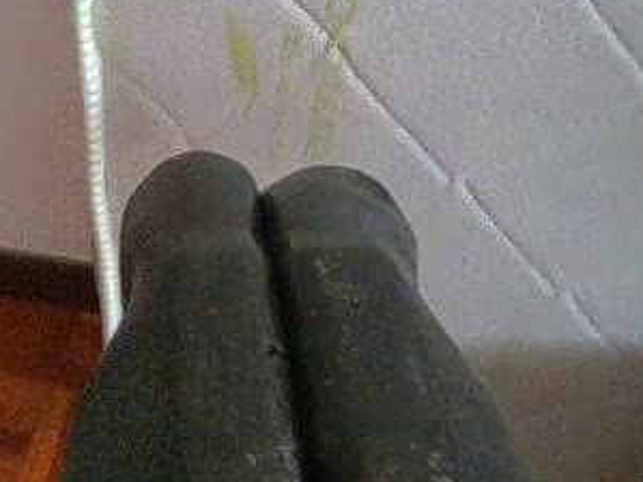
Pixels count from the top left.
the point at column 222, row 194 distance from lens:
8.6 cm
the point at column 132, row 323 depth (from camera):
7.1 cm
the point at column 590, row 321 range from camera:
55.6 cm
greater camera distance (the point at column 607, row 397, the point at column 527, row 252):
the point at column 607, row 397
